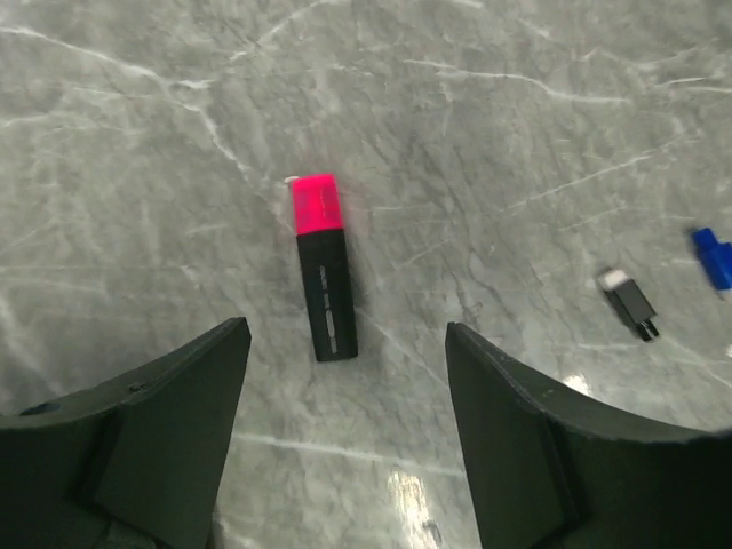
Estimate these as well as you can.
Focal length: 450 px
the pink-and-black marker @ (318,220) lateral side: left
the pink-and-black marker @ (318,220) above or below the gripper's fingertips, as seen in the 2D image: above
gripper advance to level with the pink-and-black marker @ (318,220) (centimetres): 10
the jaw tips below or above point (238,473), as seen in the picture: above
